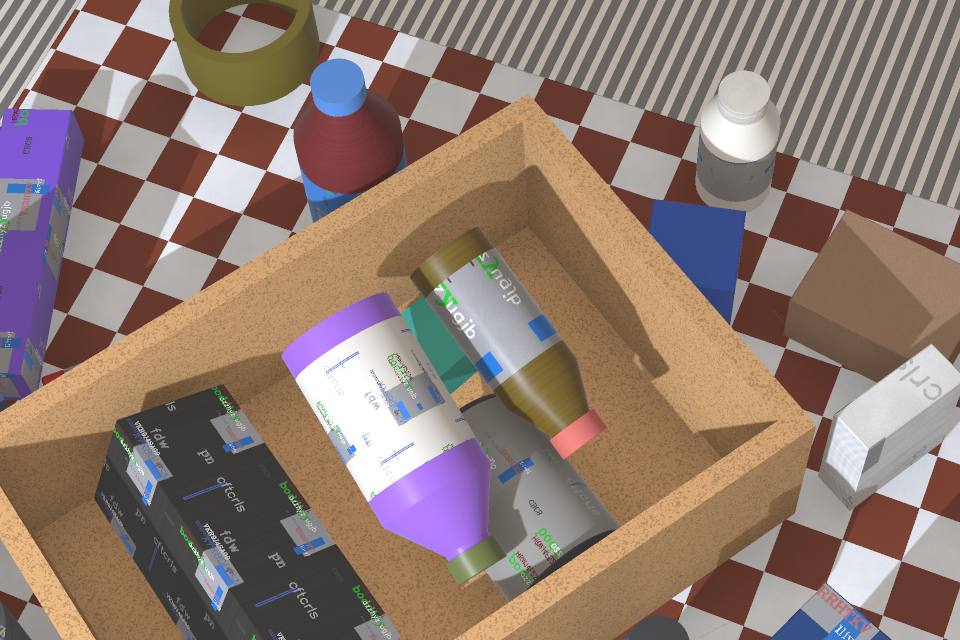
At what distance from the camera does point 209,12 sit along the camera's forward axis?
130.1cm

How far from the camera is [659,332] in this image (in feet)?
3.634

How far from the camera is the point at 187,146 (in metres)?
1.260

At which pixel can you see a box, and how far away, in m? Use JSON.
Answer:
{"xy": [876, 300], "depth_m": 1.131}

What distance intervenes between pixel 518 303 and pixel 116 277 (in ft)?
0.966

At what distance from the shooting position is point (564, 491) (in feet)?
3.461

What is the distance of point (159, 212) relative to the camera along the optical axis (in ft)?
4.060

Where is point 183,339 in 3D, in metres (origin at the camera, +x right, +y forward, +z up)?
(-0.163, 1.070, -0.011)

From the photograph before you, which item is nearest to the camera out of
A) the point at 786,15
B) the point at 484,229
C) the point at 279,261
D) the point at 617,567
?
the point at 617,567

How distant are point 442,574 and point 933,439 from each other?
0.292 meters

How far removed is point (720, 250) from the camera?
44.91 inches

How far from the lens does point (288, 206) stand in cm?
123.5

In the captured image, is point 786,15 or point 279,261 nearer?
point 279,261

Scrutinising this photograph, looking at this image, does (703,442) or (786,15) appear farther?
(786,15)

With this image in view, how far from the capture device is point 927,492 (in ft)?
3.681

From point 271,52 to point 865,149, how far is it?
0.917 metres

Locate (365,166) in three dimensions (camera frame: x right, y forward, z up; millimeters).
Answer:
(-65, 1102, 87)

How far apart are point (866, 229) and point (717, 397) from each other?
15.4 cm
